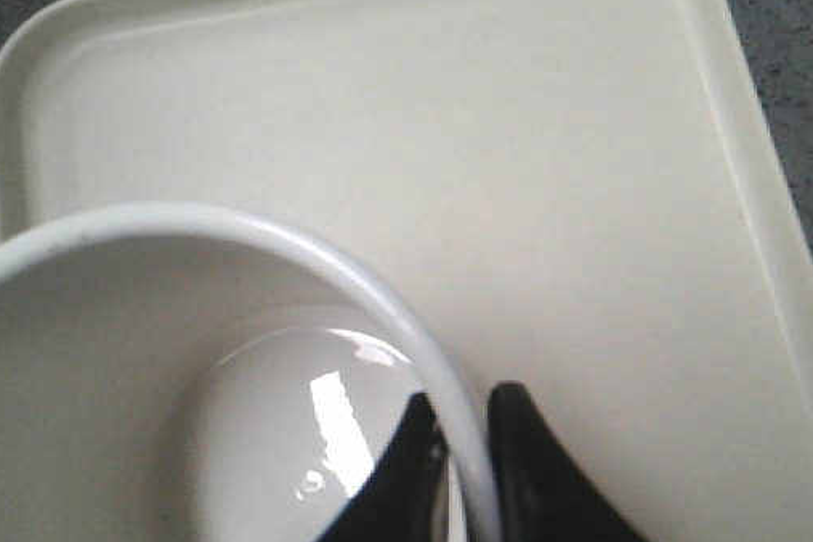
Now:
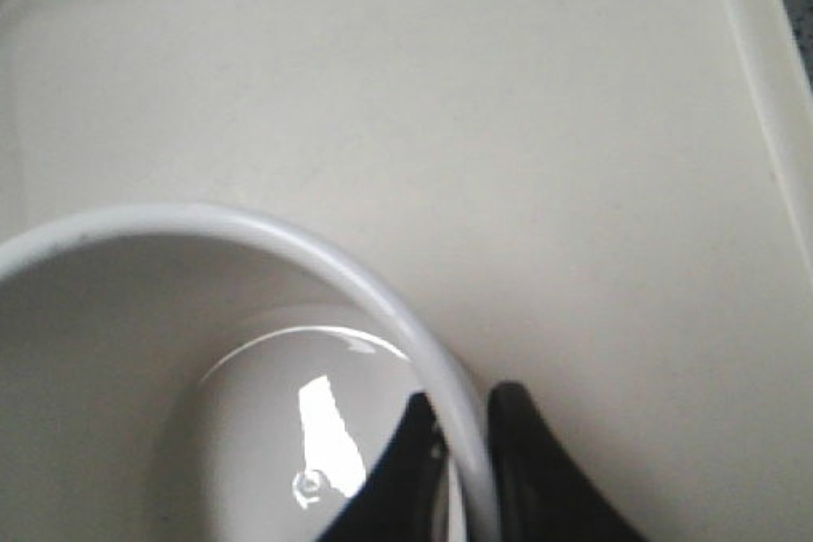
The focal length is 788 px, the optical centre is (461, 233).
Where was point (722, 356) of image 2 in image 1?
[699, 371]
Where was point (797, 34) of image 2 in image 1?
[761, 95]
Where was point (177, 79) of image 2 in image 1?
[220, 124]
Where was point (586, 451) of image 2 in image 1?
[581, 454]
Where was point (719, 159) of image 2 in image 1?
[695, 200]
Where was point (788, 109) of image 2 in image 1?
[753, 158]
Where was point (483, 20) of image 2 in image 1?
[490, 76]
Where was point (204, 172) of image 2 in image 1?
[244, 206]
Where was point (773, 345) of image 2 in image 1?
[743, 361]
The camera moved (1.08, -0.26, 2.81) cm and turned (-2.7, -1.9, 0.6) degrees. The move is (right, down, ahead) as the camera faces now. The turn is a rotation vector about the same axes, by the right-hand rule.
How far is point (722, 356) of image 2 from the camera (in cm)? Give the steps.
In image 1: (699, 371)
Lens distortion: small
Corrected for the turn = (699, 371) rotated by (2.7, 1.9, -0.6) degrees = (727, 332)
Disparity in y = 332 - 356 = -24 px
Pixels from centre = 332 - 233 = 99 px
Depth = (focal length * move down - pixels from centre * move ahead) / disparity = (788 * (-0.26) - 99 * 2.81) / (-24) = (-204.88 - 278.19) / (-24) = -483.07 / (-24) = 20.1 cm
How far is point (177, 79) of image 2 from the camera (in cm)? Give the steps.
In image 1: (220, 124)
Lens distortion: small
Corrected for the turn = (220, 124) rotated by (2.7, 1.9, -0.6) degrees = (245, 90)
Disparity in x = 245 - 177 = 68 px
Pixels from centre = 245 - 461 = -216 px
Depth = (focal length * move right - pixels from centre * move ahead) / disparity = (788 * 1.08 - (-216) * 2.81) / 68 = (851.04 - (-606.96)) / 68 = 1458 / 68 = 21.4 cm
